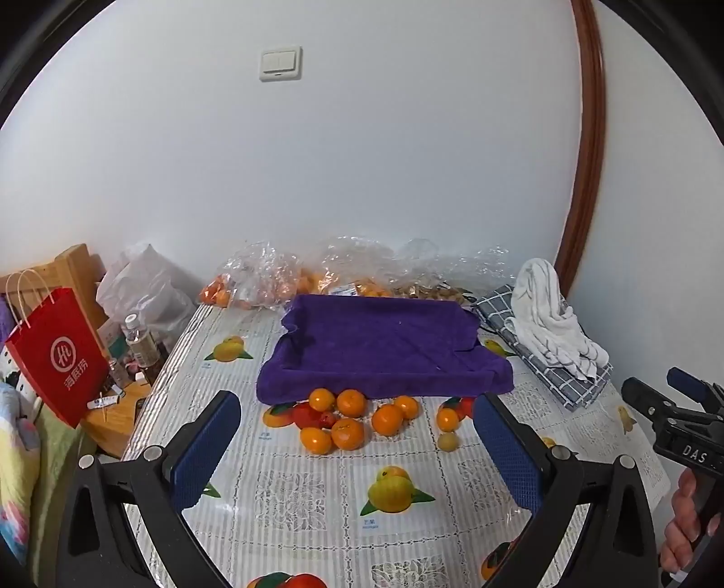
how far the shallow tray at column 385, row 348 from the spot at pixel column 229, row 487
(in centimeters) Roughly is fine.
33 centimeters
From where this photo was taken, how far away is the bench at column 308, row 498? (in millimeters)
256 millimeters
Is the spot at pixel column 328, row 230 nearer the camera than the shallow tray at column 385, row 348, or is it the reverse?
the shallow tray at column 385, row 348
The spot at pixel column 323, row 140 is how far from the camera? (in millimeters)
497 millimeters
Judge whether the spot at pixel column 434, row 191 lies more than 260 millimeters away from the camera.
yes
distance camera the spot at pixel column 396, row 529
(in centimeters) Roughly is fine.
23 centimeters
